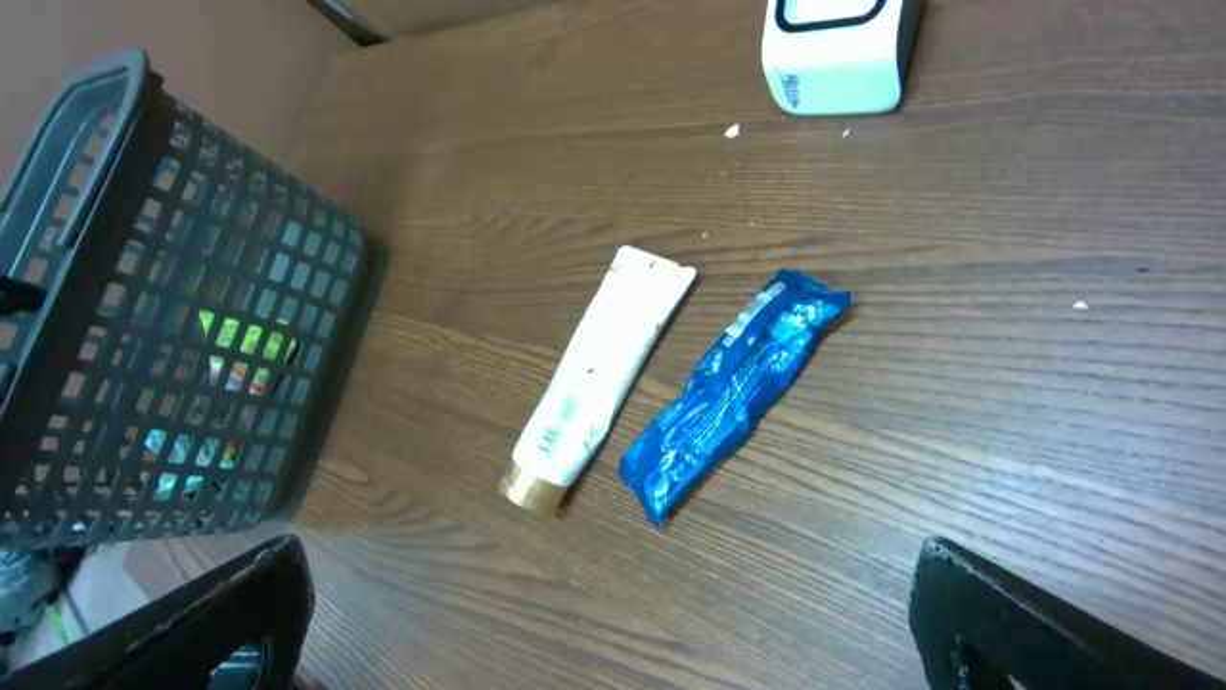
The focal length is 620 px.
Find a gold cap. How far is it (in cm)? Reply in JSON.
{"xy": [533, 495], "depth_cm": 45.1}
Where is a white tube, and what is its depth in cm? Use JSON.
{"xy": [644, 284], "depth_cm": 47.8}
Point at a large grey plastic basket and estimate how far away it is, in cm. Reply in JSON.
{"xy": [184, 296], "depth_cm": 53.4}
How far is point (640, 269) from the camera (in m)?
0.487
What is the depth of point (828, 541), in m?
0.367
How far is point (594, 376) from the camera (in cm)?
46.0
